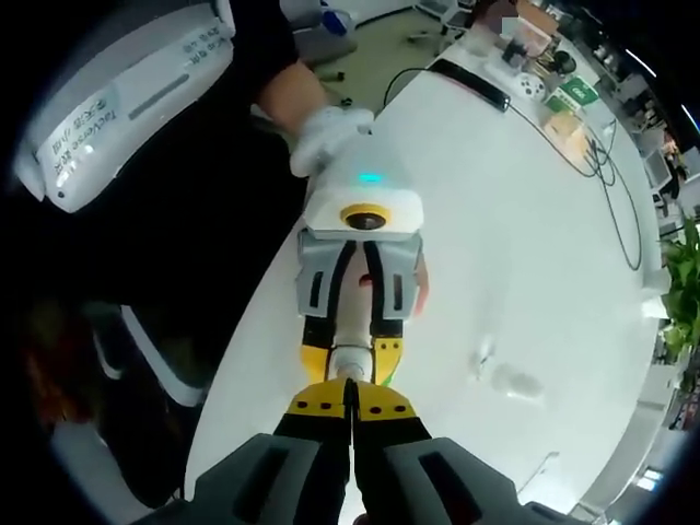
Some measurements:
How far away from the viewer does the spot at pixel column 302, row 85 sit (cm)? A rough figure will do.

22

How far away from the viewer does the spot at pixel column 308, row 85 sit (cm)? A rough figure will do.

23

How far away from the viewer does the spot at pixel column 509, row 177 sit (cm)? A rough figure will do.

27

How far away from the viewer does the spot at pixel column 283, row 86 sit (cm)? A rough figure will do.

22

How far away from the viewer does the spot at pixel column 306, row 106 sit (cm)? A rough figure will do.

22

